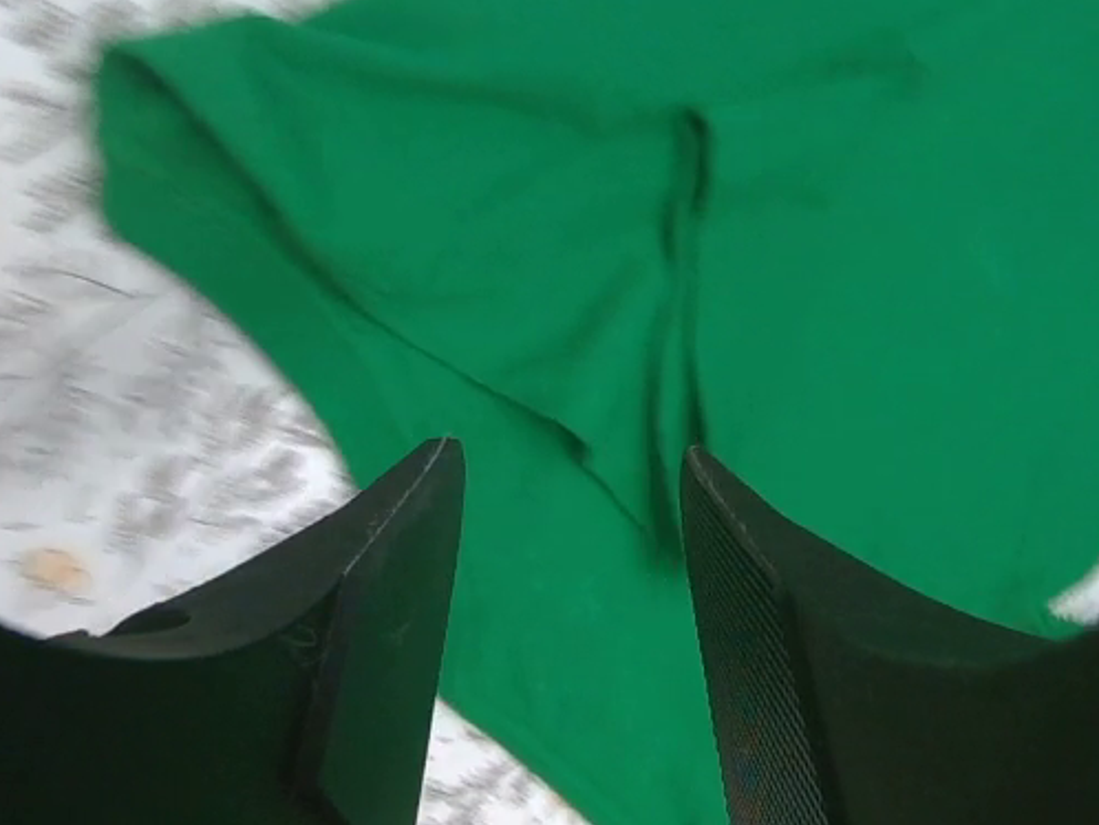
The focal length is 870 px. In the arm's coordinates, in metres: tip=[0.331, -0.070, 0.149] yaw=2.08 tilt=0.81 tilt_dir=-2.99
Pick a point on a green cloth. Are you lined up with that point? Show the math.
Green cloth: pixel (846, 151)
Going straight down, the gripper lands at: (426, 361)
Offset right in the picture ~ 0.152 m
Offset up in the picture ~ 0.070 m
Picture right, in the arm's axes = (cos(yaw), sin(yaw)) = (cos(2.08), sin(2.08)) = (-0.487, 0.873)
Picture up, in the arm's axes = (-sin(yaw), cos(yaw)) = (-0.873, -0.487)
Move = offset right * picture right + offset up * picture up = 0.152 * (-0.487, 0.873) + 0.070 * (-0.873, -0.487) = (-0.135, 0.099) m
Goal = tip + move = (0.331, -0.070) + (-0.135, 0.099) = (0.196, 0.029) m
Distance to move = sqrt((-0.135)**2 + 0.099**2) = 0.167 m
Lined up (within 0.02 m)? 0.167 >= 0.02, so no
